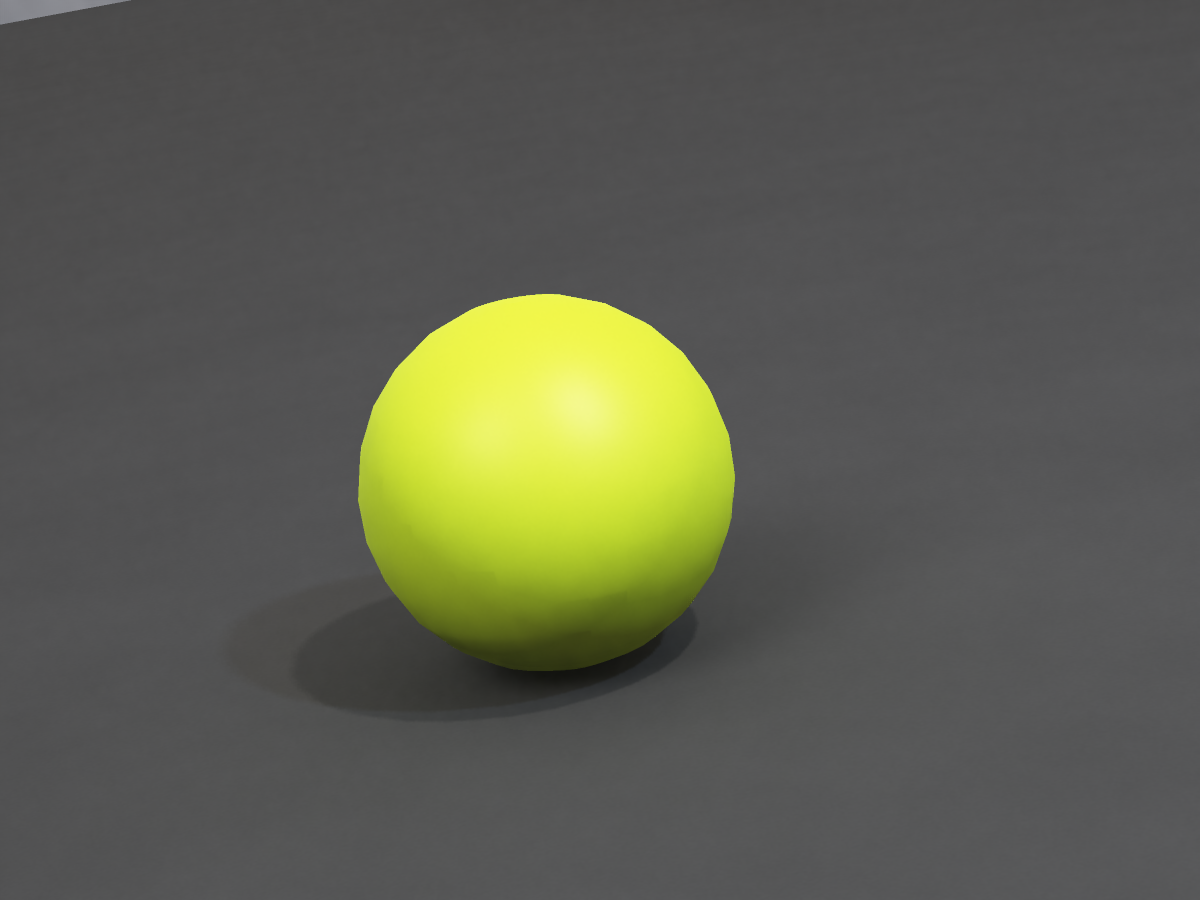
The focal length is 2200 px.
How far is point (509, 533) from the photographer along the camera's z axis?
1.178ft

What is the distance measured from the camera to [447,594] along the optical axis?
36.8 centimetres

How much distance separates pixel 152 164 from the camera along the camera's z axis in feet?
4.080

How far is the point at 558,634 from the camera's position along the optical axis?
0.369 m

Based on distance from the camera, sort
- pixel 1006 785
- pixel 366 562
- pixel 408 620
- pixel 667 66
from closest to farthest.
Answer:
pixel 1006 785 → pixel 408 620 → pixel 366 562 → pixel 667 66

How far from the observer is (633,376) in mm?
367

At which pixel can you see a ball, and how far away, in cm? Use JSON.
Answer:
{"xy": [546, 483], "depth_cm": 35.8}

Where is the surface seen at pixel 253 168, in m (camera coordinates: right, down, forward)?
(-0.182, -0.148, 1.153)

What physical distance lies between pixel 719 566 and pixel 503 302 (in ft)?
0.270

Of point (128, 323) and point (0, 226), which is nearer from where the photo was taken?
point (128, 323)

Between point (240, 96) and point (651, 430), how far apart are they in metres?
1.242

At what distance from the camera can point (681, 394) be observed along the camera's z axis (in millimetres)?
373

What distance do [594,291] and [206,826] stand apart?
1.239 feet

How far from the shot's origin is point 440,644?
0.418 meters

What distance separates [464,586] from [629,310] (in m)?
0.317

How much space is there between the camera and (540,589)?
0.362 metres

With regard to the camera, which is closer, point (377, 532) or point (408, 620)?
point (377, 532)

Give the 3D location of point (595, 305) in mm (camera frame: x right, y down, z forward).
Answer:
(-1, -25, 382)
